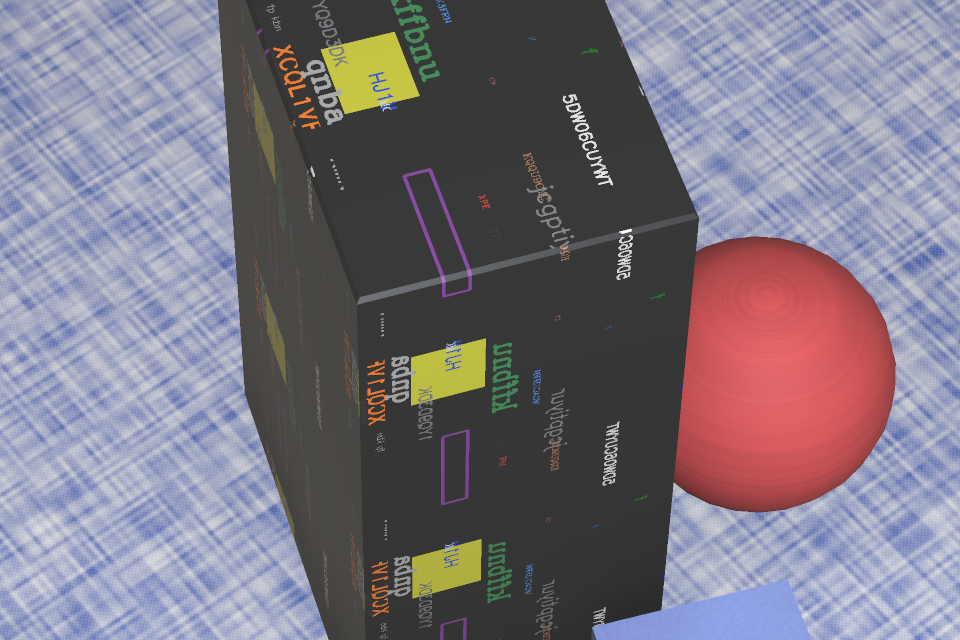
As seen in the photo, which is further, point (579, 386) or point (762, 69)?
point (762, 69)

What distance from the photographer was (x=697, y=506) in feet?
2.694

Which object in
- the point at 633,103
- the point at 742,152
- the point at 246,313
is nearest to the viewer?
the point at 633,103

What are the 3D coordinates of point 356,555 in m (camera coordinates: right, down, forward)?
(-0.023, 0.044, 0.730)

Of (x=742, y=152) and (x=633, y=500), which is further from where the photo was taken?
(x=742, y=152)

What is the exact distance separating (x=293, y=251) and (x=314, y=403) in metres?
0.036

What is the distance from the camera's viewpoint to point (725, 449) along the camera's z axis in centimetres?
78.3

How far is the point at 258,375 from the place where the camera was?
31.69 inches

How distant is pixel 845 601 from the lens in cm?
80.8

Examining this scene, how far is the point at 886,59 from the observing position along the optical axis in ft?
2.921

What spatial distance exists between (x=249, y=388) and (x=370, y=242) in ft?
0.552

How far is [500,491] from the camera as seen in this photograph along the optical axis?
71.8cm

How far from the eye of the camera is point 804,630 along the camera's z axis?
758 millimetres

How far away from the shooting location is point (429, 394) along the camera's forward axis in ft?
2.246

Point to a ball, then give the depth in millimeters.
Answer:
(779, 376), 778 millimeters

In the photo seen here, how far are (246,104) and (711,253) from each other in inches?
4.69

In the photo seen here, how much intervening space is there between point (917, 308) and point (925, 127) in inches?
1.97

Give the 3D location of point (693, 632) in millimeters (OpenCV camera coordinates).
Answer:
(41, 61, 758)
